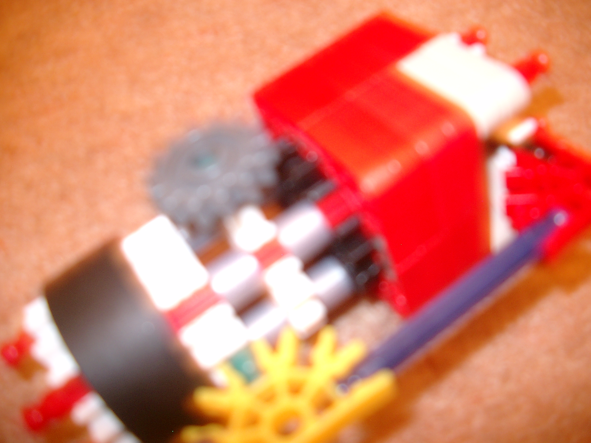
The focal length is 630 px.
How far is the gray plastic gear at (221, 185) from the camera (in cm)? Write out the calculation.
Opposite edges: (150, 178), (277, 178)
True size ≈ 2.8 cm
Size in the image = 277 - 150 = 127 px
Depth = focal length × true size / size in the image = 630 × 2.8 / 127 = 13.9 cm
